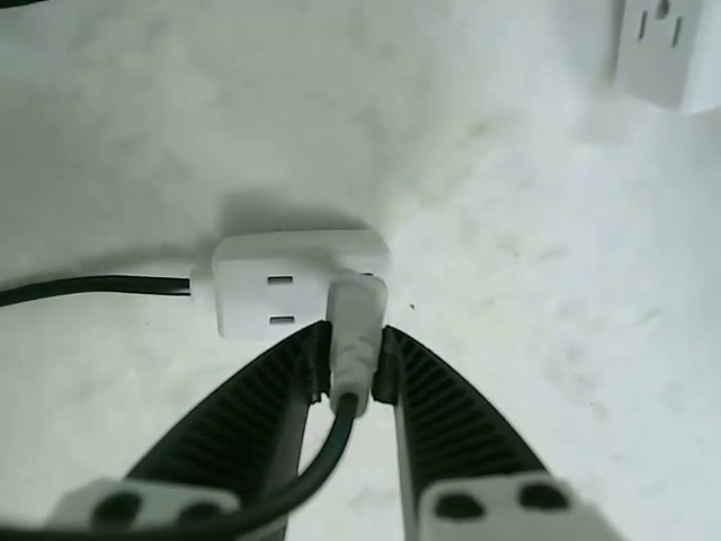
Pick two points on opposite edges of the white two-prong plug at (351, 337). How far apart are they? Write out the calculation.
Real size ≈ 2.9 cm
Endpoints: (343, 395), (360, 274)
Size in pixels = √((360 - 343)² + (395 - 274)²) = 122 px
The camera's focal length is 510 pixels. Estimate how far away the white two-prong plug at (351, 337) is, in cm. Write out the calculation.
Depth = focal length × real size / size in pixels = 510 × 2.9 / 122 = 12.1 cm
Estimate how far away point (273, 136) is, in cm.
14.5
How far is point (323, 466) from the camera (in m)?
0.09
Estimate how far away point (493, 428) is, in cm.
9.4
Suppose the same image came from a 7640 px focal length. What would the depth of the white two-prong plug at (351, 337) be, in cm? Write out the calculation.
Depth = focal length × real size / size in pixels = 7640 × 2.9 / 122 = 181.6 cm
